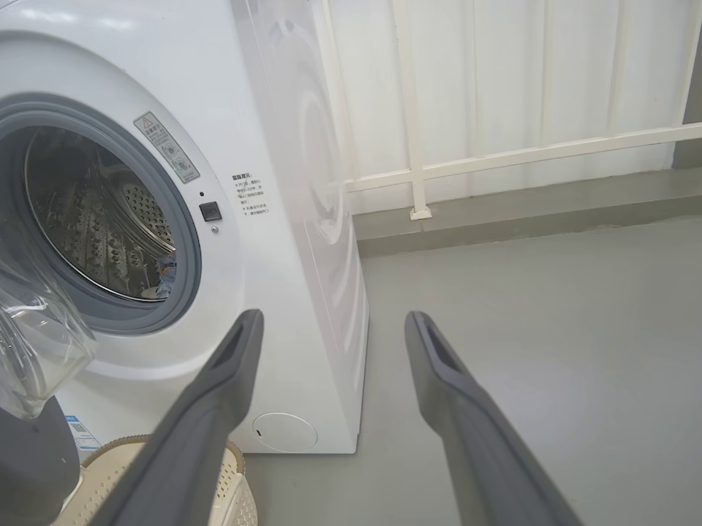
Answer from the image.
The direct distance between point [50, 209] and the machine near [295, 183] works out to fifty-one centimetres.
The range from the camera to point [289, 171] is forty-two centimetres.
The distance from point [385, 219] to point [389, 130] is thirty-two centimetres.
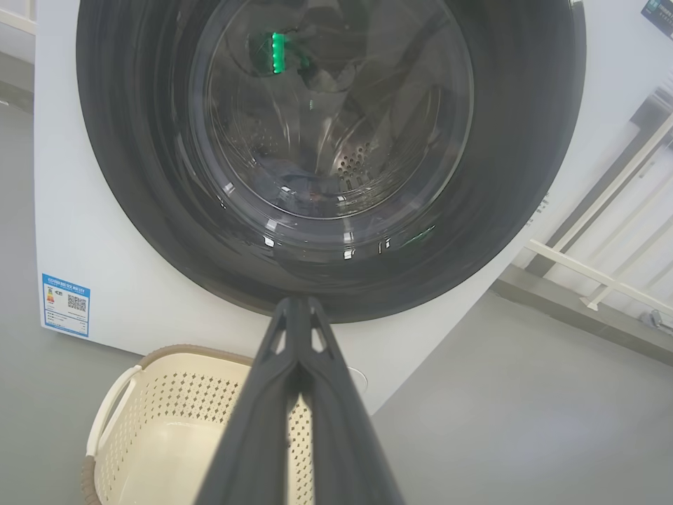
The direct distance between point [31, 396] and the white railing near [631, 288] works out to two hundred twenty-six centimetres.
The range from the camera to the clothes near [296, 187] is forty-two centimetres.
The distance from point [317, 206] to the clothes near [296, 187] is four centimetres.
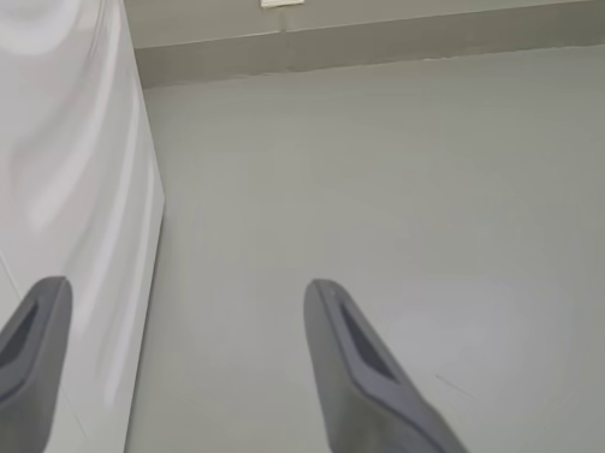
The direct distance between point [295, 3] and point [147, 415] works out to eighty centimetres.
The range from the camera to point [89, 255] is forty-two centimetres.
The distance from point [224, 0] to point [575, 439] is ninety-two centimetres.
